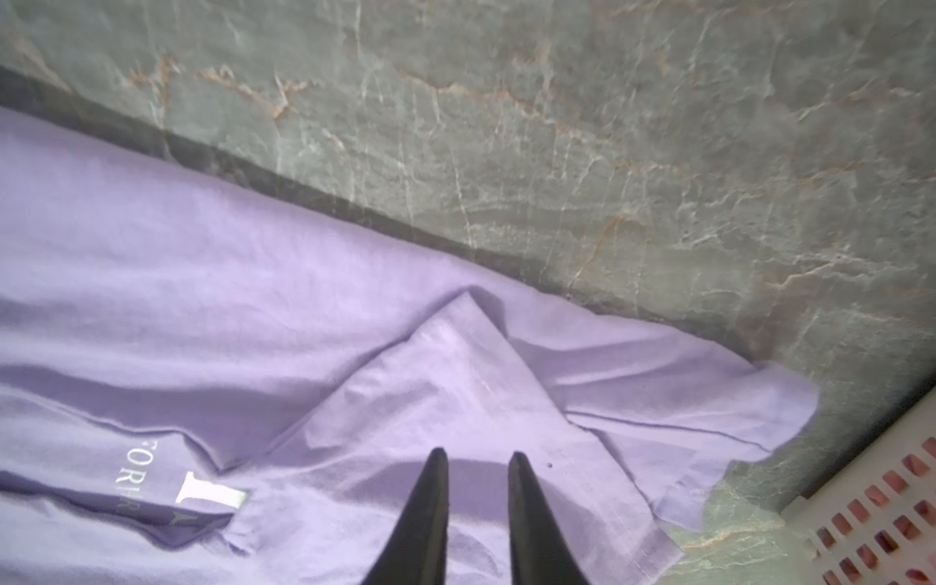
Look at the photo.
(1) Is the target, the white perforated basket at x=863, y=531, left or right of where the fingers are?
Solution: right
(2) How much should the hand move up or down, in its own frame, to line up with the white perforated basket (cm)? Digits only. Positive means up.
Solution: -7.9
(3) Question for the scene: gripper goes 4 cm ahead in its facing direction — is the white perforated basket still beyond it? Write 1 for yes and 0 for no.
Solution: 0
